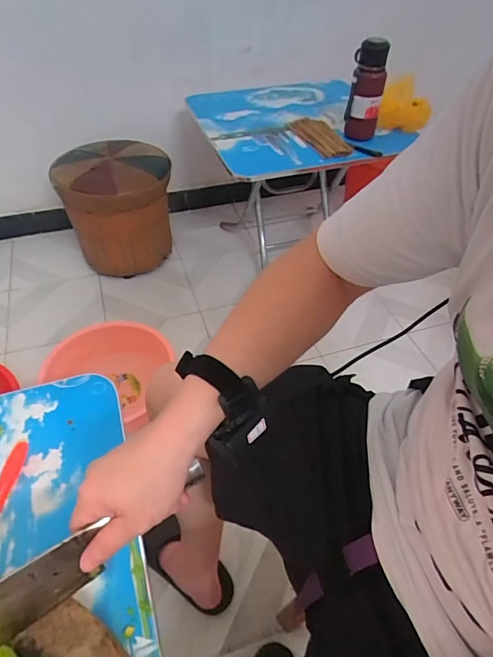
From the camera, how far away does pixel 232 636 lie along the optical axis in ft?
2.649

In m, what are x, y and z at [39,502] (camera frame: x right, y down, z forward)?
(-0.243, 0.204, 0.502)

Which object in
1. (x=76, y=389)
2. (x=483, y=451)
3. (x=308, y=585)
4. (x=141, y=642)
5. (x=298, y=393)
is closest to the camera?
(x=483, y=451)

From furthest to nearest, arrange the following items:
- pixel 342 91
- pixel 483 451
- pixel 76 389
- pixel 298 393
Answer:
1. pixel 342 91
2. pixel 76 389
3. pixel 298 393
4. pixel 483 451

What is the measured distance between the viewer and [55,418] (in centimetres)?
58.2

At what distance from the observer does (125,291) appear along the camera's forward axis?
1403 millimetres

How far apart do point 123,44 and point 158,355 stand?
741 millimetres

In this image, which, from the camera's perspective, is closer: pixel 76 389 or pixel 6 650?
pixel 6 650

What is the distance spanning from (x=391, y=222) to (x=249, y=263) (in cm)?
118.7

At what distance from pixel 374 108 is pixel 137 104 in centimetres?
63.6

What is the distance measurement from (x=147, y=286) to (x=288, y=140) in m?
0.640

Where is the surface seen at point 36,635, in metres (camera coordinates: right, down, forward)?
(-0.184, 0.270, 0.377)

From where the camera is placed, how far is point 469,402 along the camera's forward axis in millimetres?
337

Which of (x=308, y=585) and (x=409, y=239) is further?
(x=308, y=585)

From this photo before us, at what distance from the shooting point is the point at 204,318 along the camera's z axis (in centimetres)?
134.5

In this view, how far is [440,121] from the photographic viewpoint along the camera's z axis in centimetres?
29.1

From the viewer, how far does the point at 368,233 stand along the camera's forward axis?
0.344 m

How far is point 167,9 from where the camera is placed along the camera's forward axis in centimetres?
84.7

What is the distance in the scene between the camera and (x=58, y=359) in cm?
109.7

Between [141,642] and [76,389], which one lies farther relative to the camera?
[76,389]

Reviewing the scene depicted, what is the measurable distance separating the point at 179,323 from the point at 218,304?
0.459 ft

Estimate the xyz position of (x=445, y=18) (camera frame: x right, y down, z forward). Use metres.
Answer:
(0.467, -0.729, 1.006)

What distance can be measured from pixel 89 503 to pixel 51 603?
0.110m
